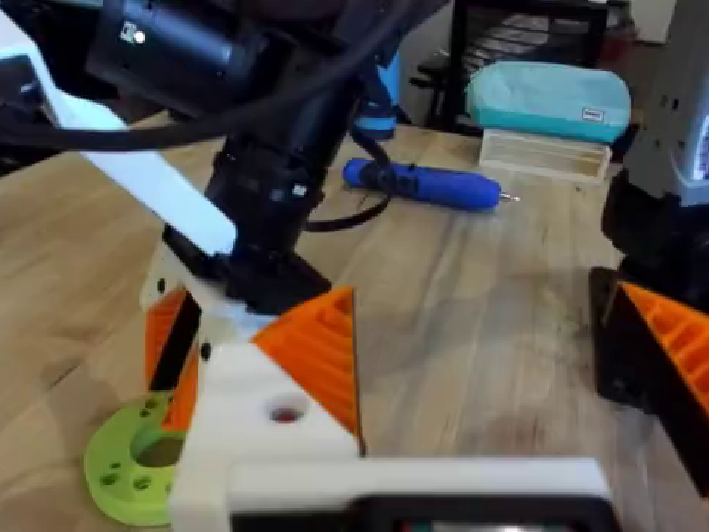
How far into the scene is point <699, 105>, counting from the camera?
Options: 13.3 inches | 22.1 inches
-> 13.3 inches
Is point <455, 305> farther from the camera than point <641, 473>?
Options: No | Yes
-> Yes
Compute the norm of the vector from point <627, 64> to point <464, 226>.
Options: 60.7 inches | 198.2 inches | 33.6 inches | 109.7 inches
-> 60.7 inches
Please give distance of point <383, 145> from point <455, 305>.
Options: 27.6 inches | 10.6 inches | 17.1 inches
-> 17.1 inches
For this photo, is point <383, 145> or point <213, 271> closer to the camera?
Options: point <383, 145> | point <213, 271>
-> point <213, 271>
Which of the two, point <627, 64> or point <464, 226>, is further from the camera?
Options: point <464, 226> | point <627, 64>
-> point <627, 64>
